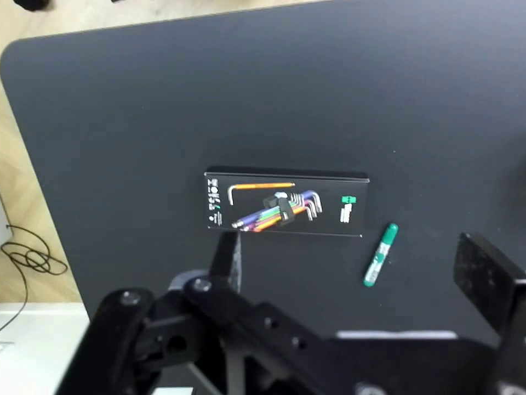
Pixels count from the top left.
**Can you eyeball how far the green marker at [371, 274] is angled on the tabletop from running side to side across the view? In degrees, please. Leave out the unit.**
75

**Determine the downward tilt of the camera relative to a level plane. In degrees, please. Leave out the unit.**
65

